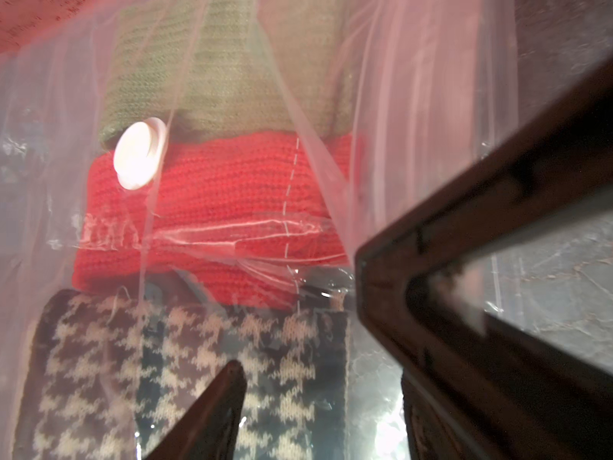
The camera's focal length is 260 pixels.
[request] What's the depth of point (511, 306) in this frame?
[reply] 142 millimeters
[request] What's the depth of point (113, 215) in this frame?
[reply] 199 millimeters
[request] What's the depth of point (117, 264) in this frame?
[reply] 191 millimeters
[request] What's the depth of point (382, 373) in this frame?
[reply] 160 millimeters
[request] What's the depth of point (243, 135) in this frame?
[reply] 175 millimeters
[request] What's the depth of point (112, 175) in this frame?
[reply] 204 millimeters
